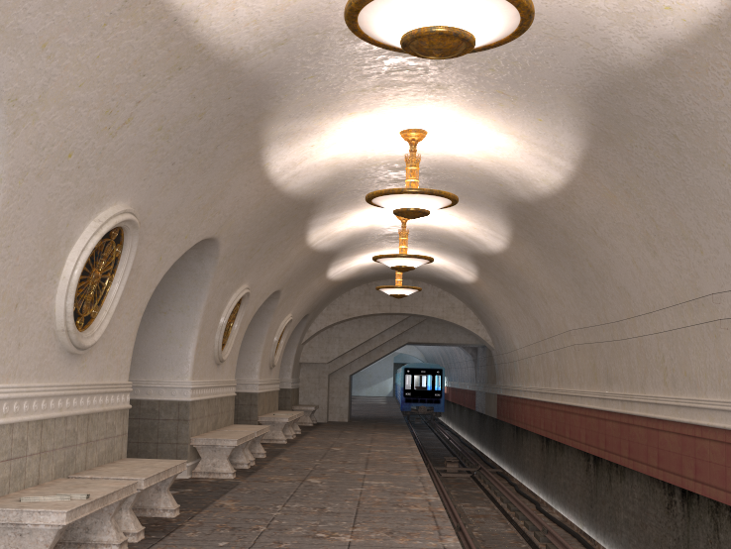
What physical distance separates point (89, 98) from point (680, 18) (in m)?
3.67

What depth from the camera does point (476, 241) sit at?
15.3m

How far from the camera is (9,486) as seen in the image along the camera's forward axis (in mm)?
5785

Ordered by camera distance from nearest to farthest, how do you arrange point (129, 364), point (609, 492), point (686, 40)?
1. point (686, 40)
2. point (129, 364)
3. point (609, 492)

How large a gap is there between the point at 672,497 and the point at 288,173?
5591 mm

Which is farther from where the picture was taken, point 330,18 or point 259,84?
point 259,84

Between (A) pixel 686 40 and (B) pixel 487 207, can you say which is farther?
(B) pixel 487 207

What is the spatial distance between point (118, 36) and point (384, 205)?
185 inches

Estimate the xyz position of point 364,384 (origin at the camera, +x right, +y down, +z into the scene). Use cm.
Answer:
(-11, 772, 6114)

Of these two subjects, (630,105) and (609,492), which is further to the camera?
(609,492)

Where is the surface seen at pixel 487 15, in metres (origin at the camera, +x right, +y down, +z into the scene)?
(0.62, -1.31, 4.50)

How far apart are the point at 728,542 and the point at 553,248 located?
5.08 m

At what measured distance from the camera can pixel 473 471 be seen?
22.8 meters

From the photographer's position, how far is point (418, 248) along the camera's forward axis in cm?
1802

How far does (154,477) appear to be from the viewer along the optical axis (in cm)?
715

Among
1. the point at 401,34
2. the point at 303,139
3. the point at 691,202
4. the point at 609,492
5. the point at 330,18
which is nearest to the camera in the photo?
the point at 401,34

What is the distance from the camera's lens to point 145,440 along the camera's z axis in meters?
11.1

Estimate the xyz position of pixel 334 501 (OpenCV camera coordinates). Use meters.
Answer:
(-0.33, 2.44, 9.35)

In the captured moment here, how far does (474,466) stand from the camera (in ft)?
75.9

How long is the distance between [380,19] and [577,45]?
243 centimetres

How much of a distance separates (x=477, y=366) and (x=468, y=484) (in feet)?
29.7

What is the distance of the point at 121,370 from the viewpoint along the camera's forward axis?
323 inches

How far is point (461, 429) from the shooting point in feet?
120
